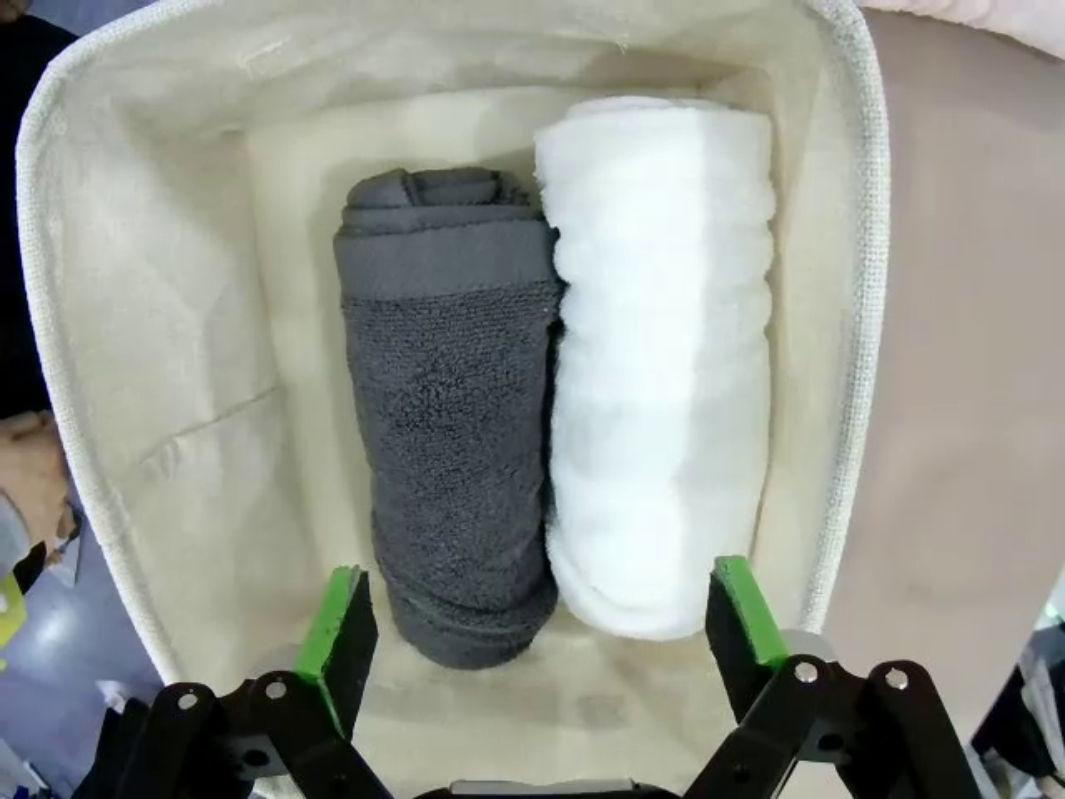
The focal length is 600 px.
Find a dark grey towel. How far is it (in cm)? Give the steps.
Pixel: (451, 451)
Endpoints: (359, 430), (549, 407)
Span in pixels = sqrt((549 - 359)**2 + (430 - 407)**2) = 191 px
Physical span ~ 7.0 cm
Depth = focal length * physical span / span in pixels = 600 * 7.0 / 191 = 22.0 cm
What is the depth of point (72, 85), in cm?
10.7
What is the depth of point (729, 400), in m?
0.195
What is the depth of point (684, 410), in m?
0.195
